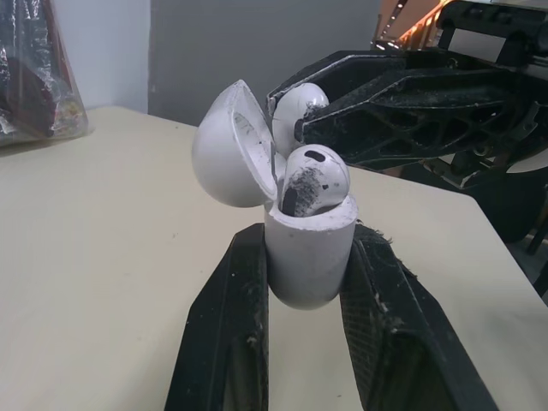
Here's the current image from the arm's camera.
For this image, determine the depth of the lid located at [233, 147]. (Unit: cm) 6.4
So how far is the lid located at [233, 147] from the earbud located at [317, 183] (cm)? 1.8
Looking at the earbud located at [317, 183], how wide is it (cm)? 1.3
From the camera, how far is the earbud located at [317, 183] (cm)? 6.8
